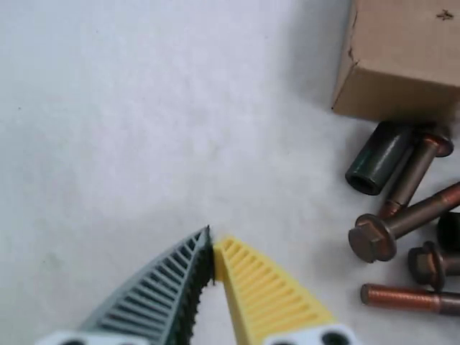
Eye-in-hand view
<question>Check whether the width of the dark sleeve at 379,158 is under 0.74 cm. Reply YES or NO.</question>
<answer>NO.</answer>
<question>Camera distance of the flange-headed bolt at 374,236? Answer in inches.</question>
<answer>The camera is 5 in from the flange-headed bolt at 374,236.</answer>
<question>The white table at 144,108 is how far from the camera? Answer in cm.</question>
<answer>Close to 19 cm.</answer>
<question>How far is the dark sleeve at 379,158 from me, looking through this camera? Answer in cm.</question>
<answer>That's 16 cm.</answer>
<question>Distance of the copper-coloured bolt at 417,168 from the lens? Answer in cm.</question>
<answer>I'd estimate 16 cm.</answer>
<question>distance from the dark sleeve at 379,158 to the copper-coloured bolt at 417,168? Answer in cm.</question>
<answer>My estimate is 2 cm.</answer>
